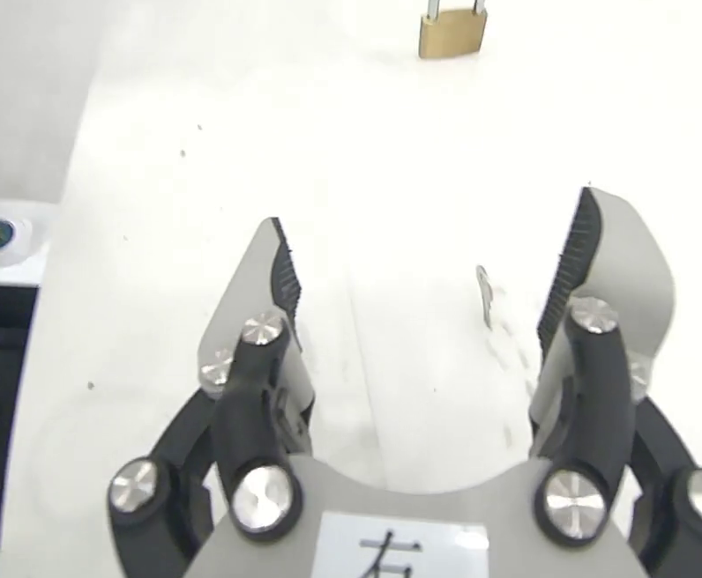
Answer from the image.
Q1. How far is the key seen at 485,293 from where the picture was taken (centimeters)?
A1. Approximately 22.3 cm.

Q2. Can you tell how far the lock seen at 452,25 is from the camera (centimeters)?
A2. Approximately 24.7 cm.

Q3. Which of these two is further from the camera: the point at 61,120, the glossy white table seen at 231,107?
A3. The point at 61,120.

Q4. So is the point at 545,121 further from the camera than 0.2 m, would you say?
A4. Yes.

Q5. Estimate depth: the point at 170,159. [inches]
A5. Approximately 10.7 in.

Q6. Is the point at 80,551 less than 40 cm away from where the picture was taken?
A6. Yes.

